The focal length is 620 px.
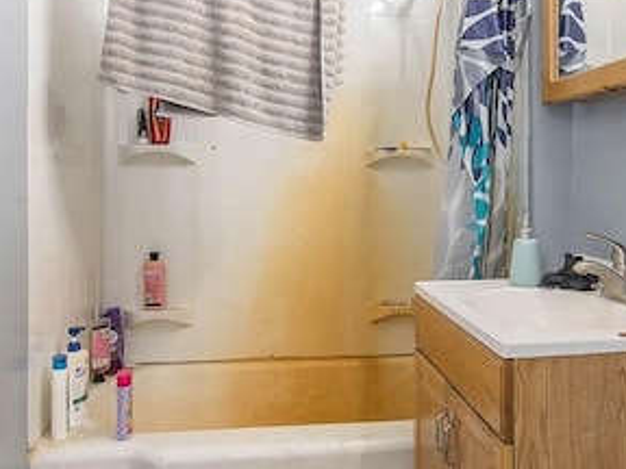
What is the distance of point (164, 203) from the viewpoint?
7.98 feet

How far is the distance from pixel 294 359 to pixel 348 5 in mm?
1414

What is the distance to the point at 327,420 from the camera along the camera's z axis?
2475 mm

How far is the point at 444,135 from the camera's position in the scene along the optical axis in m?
2.48

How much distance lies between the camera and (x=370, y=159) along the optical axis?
2.47 meters

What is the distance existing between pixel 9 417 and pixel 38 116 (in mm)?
776

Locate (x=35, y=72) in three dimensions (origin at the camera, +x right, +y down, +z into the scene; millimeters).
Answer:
(-744, -443, 1688)

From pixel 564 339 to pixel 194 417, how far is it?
1674 mm

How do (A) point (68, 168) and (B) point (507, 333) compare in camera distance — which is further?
(A) point (68, 168)

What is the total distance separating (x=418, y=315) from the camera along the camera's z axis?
162cm

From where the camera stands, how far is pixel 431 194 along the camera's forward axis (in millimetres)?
2500

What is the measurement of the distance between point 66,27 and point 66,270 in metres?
0.76

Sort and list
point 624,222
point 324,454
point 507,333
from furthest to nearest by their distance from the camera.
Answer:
point 324,454
point 624,222
point 507,333

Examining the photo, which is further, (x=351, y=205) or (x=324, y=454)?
(x=351, y=205)

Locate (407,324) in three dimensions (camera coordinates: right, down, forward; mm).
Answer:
(387, 355, 2511)

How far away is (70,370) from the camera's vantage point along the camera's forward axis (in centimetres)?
182

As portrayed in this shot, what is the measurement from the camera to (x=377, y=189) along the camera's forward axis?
2.49m

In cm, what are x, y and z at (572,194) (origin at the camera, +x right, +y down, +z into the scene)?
(72, -11, 168)

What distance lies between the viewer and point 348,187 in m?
2.48

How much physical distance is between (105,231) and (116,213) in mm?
77

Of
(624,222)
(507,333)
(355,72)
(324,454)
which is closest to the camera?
(507,333)

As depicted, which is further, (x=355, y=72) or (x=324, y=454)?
(x=355, y=72)

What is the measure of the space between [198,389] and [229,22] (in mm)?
1407
